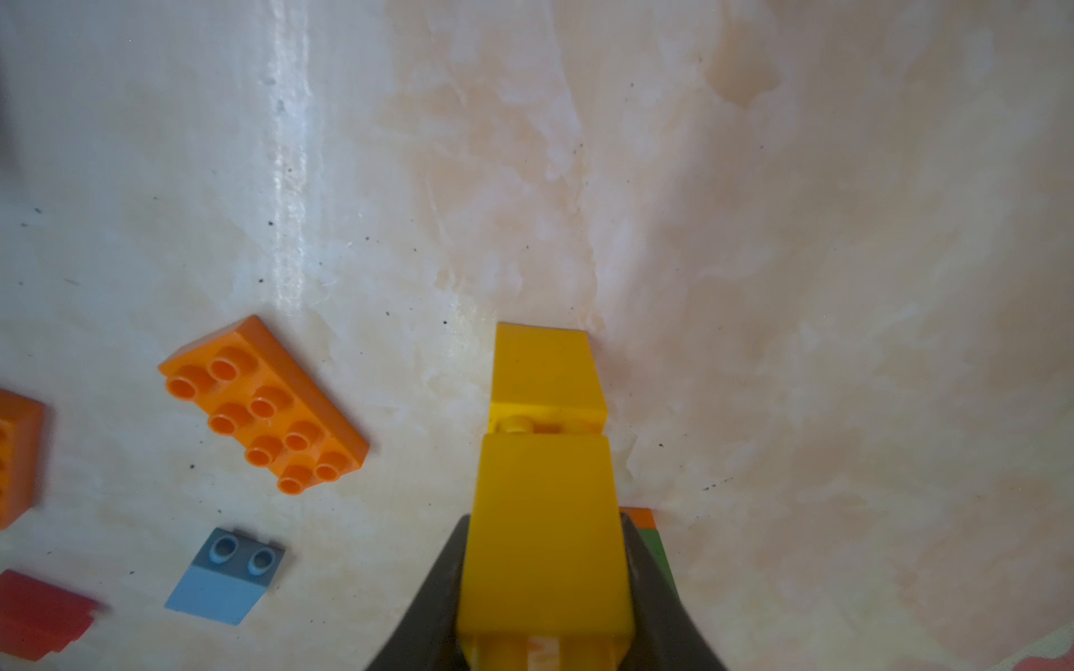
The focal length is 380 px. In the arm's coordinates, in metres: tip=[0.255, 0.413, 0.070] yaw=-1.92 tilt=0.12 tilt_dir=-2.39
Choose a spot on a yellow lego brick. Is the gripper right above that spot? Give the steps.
Yellow lego brick: at (546, 583)
Going straight down, the gripper lands at: (525, 384)
Offset right in the picture ≈ -0.002 m
Offset up in the picture ≈ 0.023 m (as if seen from straight overhead; perspective puts the point's pixel below the landing spot)
Picture right, in the arm's axes = (cos(yaw), sin(yaw)) = (cos(-1.92), sin(-1.92)) = (-0.342, -0.940)
Picture up, in the arm's axes = (-sin(yaw), cos(yaw)) = (0.940, -0.342)
Move = offset right × picture right + offset up × picture up = -0.002 × (-0.342, -0.940) + 0.023 × (0.940, -0.342) = (0.022, -0.006) m
Target = tip + move = (0.255, 0.413) + (0.022, -0.006) = (0.277, 0.407) m
Length of the move = √(0.022² + (-0.006)²) = 0.023 m
Lined up (within 0.02 m)? 0.023 ≥ 0.02, so no
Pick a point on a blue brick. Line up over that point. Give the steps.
Blue brick: at (225, 581)
Going straight down, the gripper lands at: (525, 384)
Offset right in the picture ≈ -0.135 m
Offset up in the picture ≈ -0.083 m
Picture right, in the arm's axes = (cos(yaw), sin(yaw)) = (cos(-1.92), sin(-1.92)) = (-0.342, -0.940)
Picture up, in the arm's axes = (-sin(yaw), cos(yaw)) = (0.940, -0.342)
Move = offset right × picture right + offset up × picture up = -0.135 × (-0.342, -0.940) + (-0.083) × (0.940, -0.342) = (-0.032, 0.155) m
Target = tip + move = (0.255, 0.413) + (-0.032, 0.155) = (0.223, 0.568) m
Length of the move = √((-0.032)² + 0.155²) = 0.158 m
Lined up before the move (within 0.02 m)? 0.158 ≥ 0.02, so no
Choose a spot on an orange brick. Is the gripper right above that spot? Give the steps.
Orange brick: at (232, 371)
Going straight down, the gripper lands at: (525, 384)
Offset right in the picture ≈ -0.094 m
Offset up in the picture ≈ 0.019 m
Picture right, in the arm's axes = (cos(yaw), sin(yaw)) = (cos(-1.92), sin(-1.92)) = (-0.342, -0.940)
Picture up, in the arm's axes = (-sin(yaw), cos(yaw)) = (0.940, -0.342)
Move = offset right × picture right + offset up × picture up = -0.094 × (-0.342, -0.940) + 0.019 × (0.940, -0.342) = (0.050, 0.082) m
Target = tip + move = (0.255, 0.413) + (0.050, 0.082) = (0.305, 0.495) m
Length of the move = √(0.050² + 0.082²) = 0.096 m
Lined up (within 0.02 m)? 0.096 ≥ 0.02, so no
